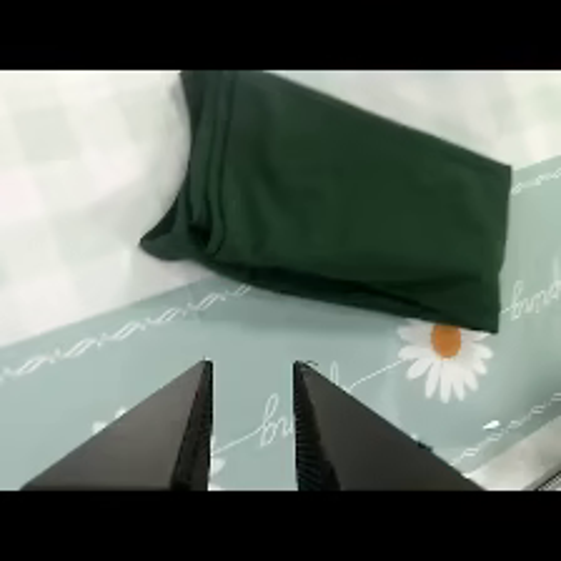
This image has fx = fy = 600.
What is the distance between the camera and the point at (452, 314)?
54.7 centimeters
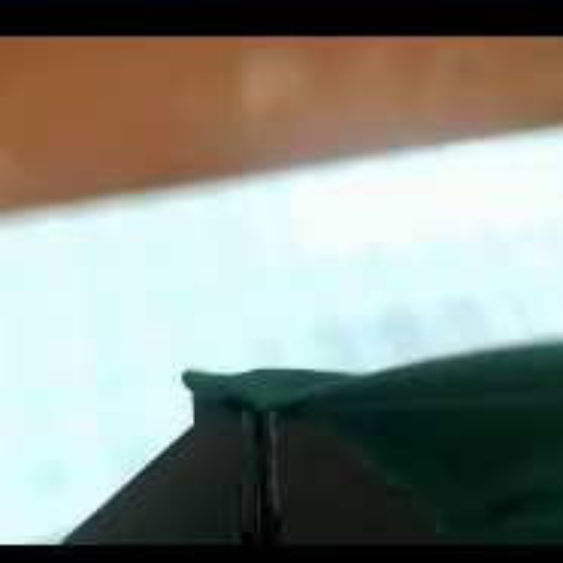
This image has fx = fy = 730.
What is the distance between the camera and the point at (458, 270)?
80.0 centimeters
